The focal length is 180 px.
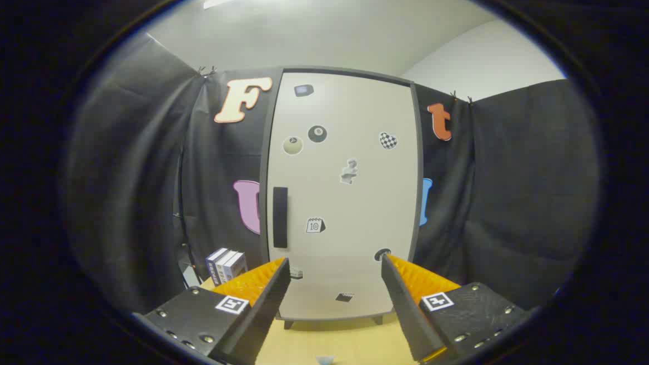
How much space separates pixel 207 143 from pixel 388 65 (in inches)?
94.19

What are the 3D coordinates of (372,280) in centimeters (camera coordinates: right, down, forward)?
(12.4, 30.0, 40.6)

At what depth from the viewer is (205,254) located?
74.7 centimetres

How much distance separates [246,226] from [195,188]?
35.2 cm

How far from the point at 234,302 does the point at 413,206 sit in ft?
1.427

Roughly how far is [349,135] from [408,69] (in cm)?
248.8

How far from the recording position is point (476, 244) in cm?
80.9

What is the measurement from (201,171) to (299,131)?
692 millimetres

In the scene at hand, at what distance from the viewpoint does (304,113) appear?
0.397 m

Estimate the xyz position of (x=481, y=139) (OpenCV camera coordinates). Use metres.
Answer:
(1.033, -0.347, 0.847)

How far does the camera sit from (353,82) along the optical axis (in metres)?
0.406

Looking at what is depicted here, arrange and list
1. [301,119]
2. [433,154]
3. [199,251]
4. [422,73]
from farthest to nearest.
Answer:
1. [422,73]
2. [433,154]
3. [199,251]
4. [301,119]

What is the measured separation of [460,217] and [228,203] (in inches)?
53.69

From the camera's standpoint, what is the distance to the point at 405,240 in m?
0.408

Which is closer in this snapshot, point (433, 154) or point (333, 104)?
point (333, 104)

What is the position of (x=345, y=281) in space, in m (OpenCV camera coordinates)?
(0.050, 0.294, 0.403)

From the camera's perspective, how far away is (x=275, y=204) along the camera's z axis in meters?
0.382

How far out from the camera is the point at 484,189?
2.705 ft

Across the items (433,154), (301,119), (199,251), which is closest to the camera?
(301,119)

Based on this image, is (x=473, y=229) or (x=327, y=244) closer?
(x=327, y=244)

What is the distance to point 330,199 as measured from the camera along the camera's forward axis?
1.306 feet

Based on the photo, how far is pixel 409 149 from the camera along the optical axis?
0.407 m

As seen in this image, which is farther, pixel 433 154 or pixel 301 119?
pixel 433 154
